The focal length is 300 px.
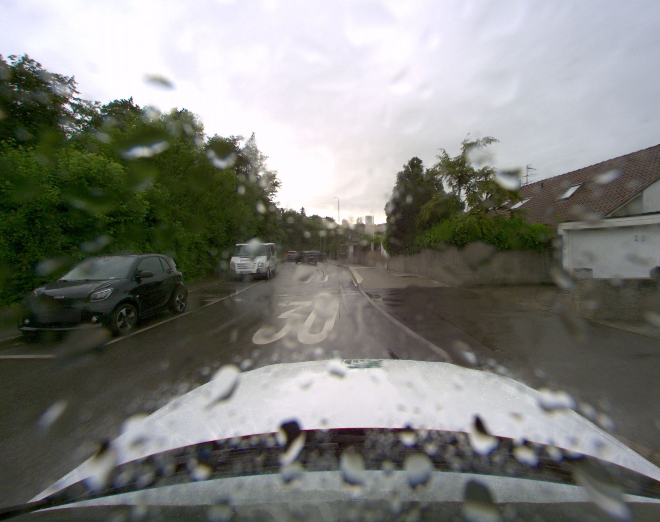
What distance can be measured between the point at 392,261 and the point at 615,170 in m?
12.2

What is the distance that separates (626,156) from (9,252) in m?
25.0

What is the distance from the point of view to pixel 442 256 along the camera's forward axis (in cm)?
1163

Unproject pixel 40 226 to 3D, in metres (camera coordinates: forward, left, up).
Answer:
(8.33, 7.34, 0.91)

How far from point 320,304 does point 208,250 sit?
37.0 feet

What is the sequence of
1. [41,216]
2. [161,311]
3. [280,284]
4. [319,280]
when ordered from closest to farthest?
1. [161,311]
2. [41,216]
3. [280,284]
4. [319,280]

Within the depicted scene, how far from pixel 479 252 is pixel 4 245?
45.1 ft

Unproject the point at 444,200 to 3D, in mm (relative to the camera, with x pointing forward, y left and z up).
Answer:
(11711, -4703, 2415)

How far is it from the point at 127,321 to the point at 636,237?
44.0 ft

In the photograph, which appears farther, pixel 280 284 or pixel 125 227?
pixel 280 284

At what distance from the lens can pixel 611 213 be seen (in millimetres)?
10648

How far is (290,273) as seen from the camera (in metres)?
18.9

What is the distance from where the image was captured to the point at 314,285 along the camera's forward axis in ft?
41.1

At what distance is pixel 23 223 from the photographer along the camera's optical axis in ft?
26.6

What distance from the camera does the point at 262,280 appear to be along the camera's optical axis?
52.1ft

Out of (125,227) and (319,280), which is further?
(319,280)

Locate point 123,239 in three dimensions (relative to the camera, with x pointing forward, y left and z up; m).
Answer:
(10.32, 6.63, 0.72)

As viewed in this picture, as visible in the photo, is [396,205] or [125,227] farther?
[396,205]

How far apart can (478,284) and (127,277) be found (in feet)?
34.9

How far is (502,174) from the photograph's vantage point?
33.1 feet

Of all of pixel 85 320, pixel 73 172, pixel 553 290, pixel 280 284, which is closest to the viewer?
pixel 85 320

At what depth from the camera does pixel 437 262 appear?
12.0m

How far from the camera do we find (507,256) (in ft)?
35.7
